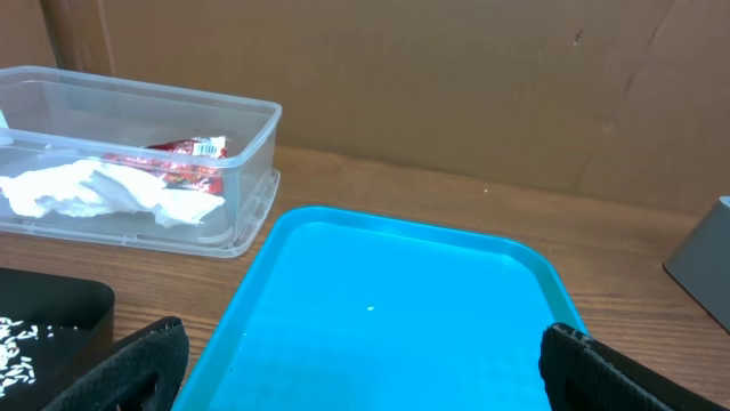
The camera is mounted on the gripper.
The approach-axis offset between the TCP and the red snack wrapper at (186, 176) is 227 mm.
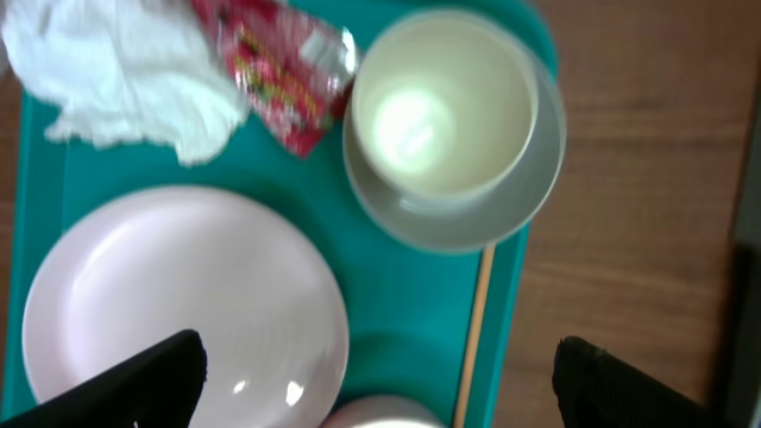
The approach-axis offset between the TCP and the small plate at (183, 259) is 130 mm.
